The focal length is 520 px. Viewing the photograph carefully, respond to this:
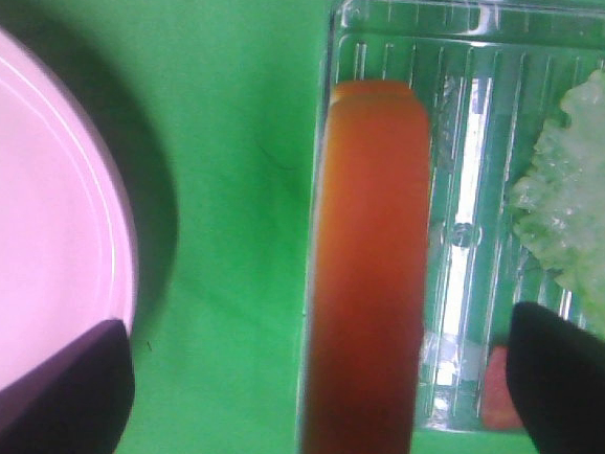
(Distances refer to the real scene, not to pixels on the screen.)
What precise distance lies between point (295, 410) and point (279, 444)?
0.019 m

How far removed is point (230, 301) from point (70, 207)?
76 millimetres

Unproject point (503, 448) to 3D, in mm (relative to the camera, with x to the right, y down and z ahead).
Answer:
(96, 105, 253)

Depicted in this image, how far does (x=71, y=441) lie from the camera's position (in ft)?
0.317

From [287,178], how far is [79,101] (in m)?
0.088

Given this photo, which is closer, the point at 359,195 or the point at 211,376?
the point at 359,195

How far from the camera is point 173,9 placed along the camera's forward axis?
20.3 cm

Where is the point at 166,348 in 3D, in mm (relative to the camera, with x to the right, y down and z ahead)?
(-60, 54, 237)

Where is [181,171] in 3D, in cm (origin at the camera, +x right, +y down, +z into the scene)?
(-5.0, -2.3, 21.8)

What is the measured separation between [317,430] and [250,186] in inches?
5.61

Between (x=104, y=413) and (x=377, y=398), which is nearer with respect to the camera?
(x=377, y=398)

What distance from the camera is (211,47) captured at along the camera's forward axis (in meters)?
0.207

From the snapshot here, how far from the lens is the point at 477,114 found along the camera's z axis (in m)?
0.215

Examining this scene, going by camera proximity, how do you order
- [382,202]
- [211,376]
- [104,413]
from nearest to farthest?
[382,202] → [104,413] → [211,376]

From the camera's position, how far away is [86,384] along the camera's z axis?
101 millimetres

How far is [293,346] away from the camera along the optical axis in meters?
0.238

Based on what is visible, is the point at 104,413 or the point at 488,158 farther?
the point at 488,158

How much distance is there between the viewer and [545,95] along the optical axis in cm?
21.4

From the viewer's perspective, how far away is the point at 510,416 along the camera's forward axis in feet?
0.787

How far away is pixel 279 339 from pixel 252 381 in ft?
0.078

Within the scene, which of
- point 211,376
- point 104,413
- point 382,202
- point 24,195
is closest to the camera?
point 382,202

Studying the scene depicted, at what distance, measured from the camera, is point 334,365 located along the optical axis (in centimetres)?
8.6
